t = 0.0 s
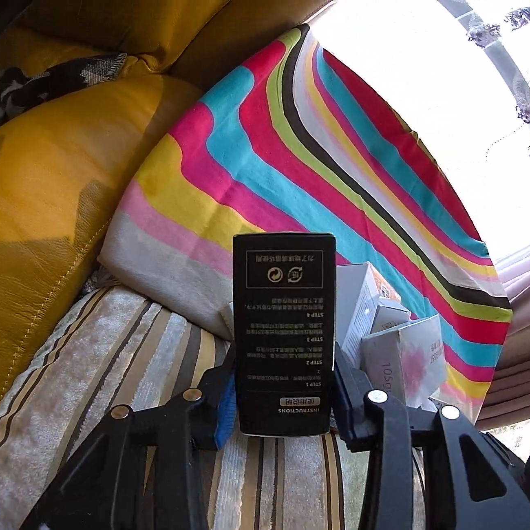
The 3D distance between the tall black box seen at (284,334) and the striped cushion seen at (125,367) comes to 78 millimeters.
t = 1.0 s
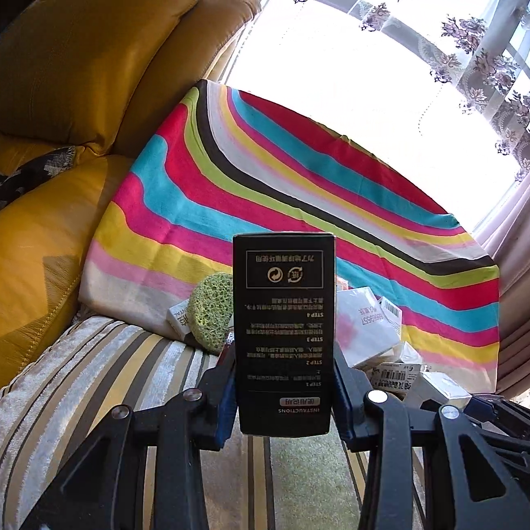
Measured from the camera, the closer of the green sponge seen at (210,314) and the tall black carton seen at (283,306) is the tall black carton.
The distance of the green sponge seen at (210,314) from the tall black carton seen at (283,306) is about 135 millimeters.
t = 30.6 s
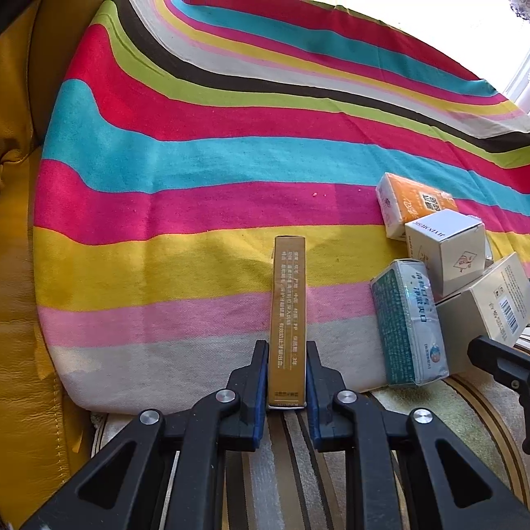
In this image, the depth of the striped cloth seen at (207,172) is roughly 174 millimeters.
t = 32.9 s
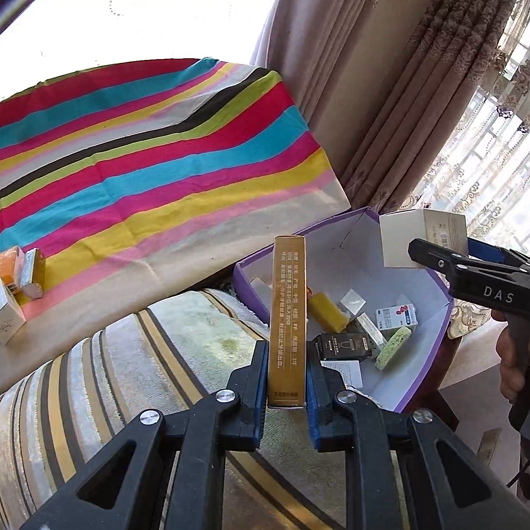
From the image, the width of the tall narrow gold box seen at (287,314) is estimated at 15 millimeters.
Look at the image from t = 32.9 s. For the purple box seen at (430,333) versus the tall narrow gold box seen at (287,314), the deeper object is the purple box.
